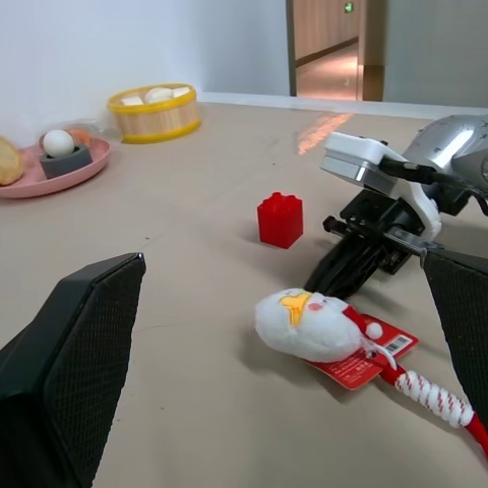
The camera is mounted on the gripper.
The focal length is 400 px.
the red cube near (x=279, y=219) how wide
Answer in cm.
4.3 centimetres
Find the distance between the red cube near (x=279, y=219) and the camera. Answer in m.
0.356 metres
